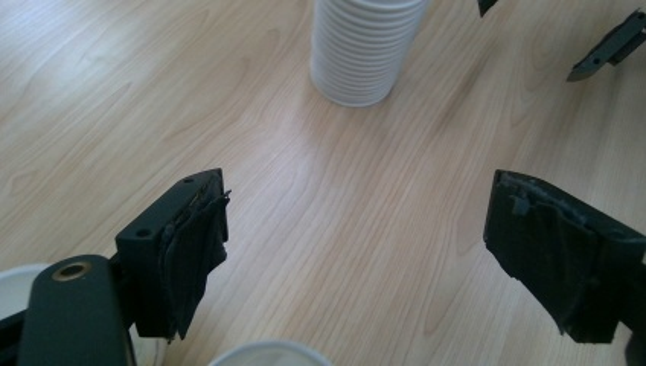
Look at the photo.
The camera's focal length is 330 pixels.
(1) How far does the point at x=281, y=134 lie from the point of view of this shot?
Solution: approximately 256 millimeters
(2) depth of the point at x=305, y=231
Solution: approximately 228 millimeters
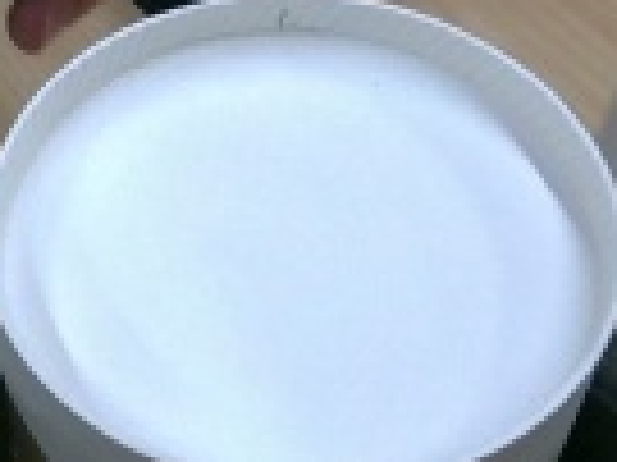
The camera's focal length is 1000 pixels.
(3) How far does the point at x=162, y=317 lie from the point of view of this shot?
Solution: approximately 78 millimeters
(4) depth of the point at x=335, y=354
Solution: approximately 77 millimeters
